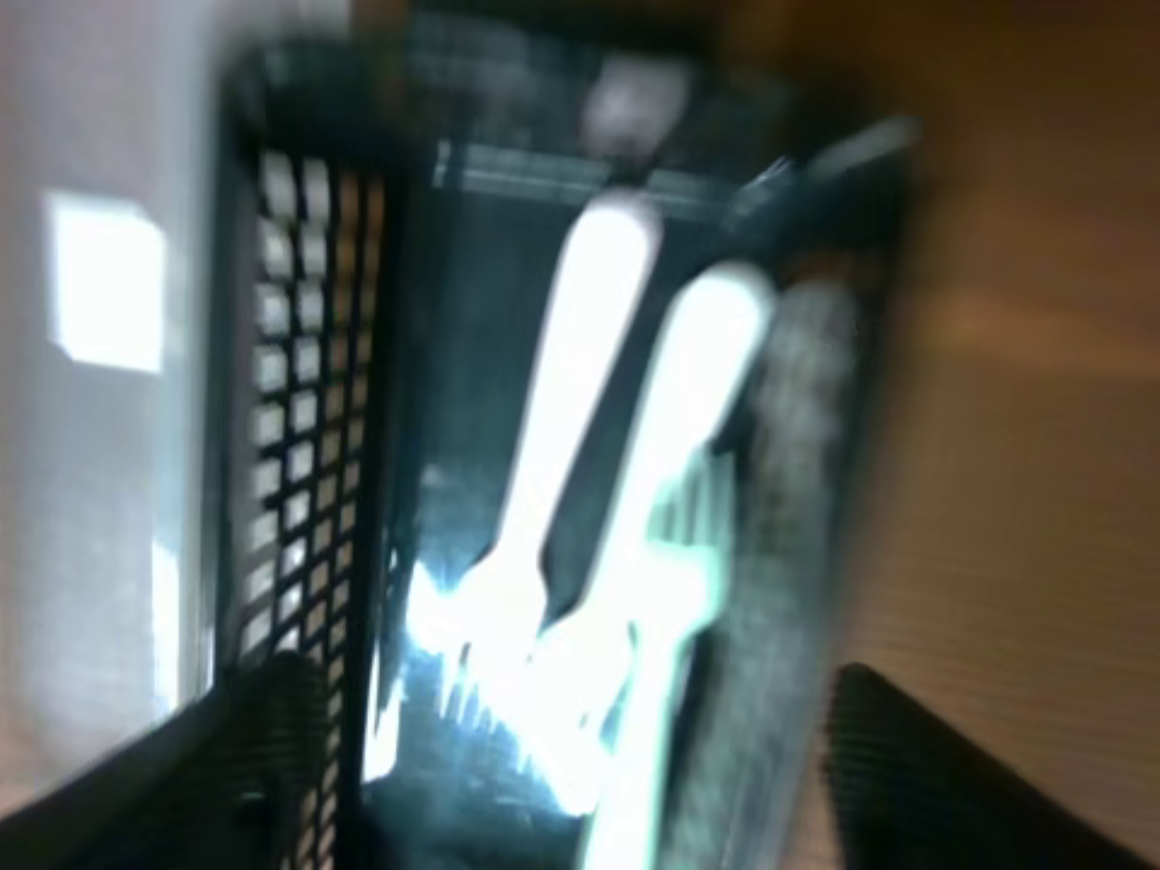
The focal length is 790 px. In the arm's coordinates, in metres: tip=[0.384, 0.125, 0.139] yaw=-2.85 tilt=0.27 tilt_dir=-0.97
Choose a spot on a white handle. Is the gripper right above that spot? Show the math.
White handle: pixel (615, 233)
Where the gripper would land: (610, 467)
Offset right in the image ~ 0.000 m
Offset up in the image ~ 0.067 m
Image right, in the arm's axes = (cos(yaw), sin(yaw)) = (cos(-2.85), sin(-2.85)) = (-0.958, -0.287)
Image up, in the arm's axes = (-sin(yaw), cos(yaw)) = (0.287, -0.958)
Move = offset right * image right + offset up * image up = 0.000 * (-0.958, -0.287) + 0.067 * (0.287, -0.958) = (0.019, -0.064) m
Target = tip + move = (0.384, 0.125) + (0.019, -0.064) = (0.403, 0.061) m
Length of the move = sqrt(0.019**2 + (-0.064)**2) = 0.067 m
Lined up (within 0.02 m)? 0.067 >= 0.02, so no
